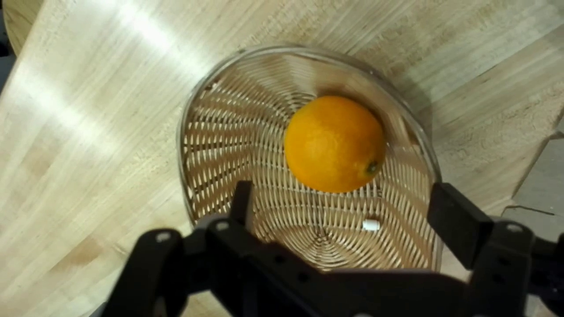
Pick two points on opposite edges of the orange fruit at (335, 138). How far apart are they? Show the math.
True span ~ 5.6 cm
Opposite edges: (328, 192), (341, 96)
Apparent span = sqrt((341 - 328)**2 + (192 - 96)**2) = 97 px
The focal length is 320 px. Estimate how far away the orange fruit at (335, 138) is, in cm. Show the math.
Distance = focal length * true span / apparent span = 320 * 5.6 / 97 = 18.5 cm
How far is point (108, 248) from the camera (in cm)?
37.7
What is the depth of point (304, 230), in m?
0.26
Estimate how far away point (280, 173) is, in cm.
24.5
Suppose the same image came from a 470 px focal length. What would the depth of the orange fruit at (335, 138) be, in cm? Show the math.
Distance = focal length * true span / apparent span = 470 * 5.6 / 97 = 27.1 cm
